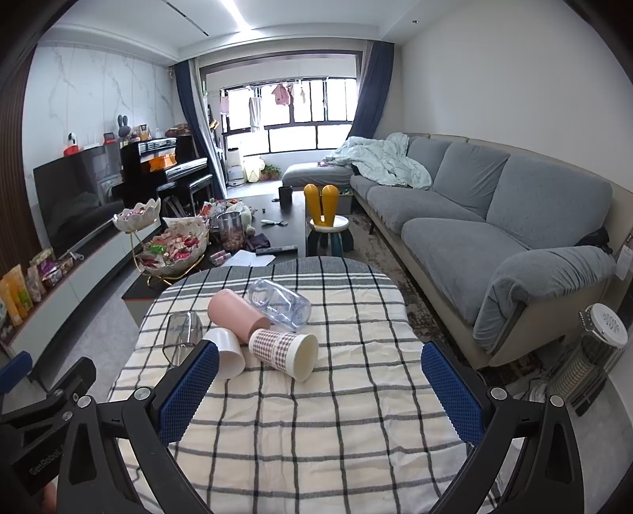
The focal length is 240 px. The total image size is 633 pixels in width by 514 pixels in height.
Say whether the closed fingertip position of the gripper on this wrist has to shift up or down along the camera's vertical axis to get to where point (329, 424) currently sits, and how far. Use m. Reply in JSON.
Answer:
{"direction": "down", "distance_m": 0.168}

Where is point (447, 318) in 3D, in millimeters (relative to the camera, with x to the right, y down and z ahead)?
(492, 179, 843)

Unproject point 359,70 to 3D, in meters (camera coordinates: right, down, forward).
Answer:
(0.574, -2.957, 2.622)

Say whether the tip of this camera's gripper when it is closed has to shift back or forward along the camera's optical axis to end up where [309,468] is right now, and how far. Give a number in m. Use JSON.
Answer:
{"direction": "forward", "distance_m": 0.097}

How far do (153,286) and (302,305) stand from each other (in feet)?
2.083

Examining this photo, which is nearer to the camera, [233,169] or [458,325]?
[458,325]

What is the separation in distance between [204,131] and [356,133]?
215.9 centimetres

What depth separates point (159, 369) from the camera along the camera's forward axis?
1.136 feet

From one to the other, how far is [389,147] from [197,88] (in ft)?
9.127

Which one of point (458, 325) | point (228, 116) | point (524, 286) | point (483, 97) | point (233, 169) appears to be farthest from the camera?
point (233, 169)

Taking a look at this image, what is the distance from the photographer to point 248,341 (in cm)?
37.2

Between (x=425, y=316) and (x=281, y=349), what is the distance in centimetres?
99.3

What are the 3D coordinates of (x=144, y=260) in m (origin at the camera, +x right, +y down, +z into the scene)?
(-0.614, -0.040, 0.692)

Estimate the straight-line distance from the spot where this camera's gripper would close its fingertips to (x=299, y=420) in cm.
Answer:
23.1

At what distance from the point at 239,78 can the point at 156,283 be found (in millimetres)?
4104

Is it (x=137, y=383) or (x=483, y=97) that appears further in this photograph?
(x=483, y=97)

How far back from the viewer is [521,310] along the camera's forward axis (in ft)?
1.483

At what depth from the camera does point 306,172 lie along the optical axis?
246.0cm

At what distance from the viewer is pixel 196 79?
2292mm

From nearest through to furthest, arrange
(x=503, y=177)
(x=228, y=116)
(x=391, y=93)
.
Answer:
(x=503, y=177)
(x=391, y=93)
(x=228, y=116)

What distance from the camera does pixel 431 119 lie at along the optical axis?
2.153 metres

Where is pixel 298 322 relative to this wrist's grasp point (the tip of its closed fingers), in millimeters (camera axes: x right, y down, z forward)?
(-41, 54, 307)

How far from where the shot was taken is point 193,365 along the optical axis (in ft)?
0.277

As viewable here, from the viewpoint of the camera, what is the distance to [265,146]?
4269 millimetres

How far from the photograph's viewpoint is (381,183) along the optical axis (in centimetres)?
179.3

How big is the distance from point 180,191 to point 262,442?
2801mm

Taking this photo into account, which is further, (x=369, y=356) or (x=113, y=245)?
(x=113, y=245)
